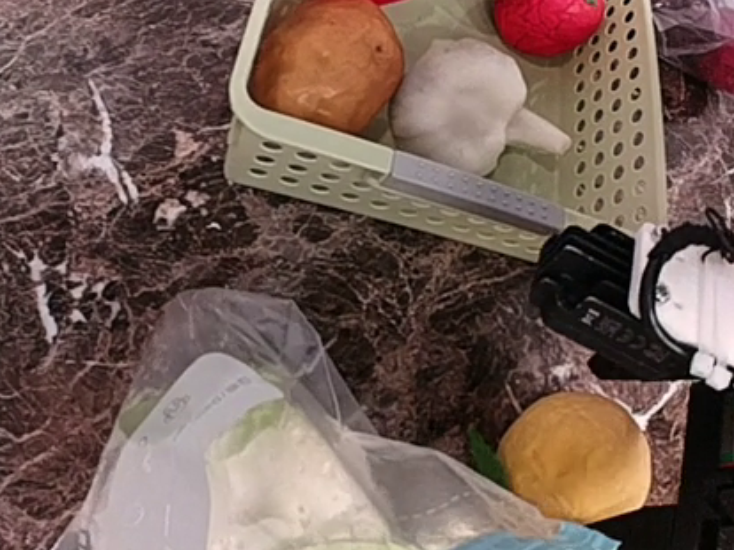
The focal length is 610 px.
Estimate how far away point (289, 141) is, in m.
0.203
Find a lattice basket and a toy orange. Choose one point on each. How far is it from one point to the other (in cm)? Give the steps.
Lattice basket: at (598, 93), depth ≈ 33.4 cm
Toy orange: at (575, 453), depth ≈ 26.5 cm
Difference across the image ≈ 20.2 cm
Depth difference = 33.4 - 26.5 = 6.9 cm
Distance = sqrt(difference across the image^2 + depth difference^2) = sqrt(20.2^2 + 6.9^2) = 21.3 cm
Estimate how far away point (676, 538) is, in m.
0.174
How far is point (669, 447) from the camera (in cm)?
37.0
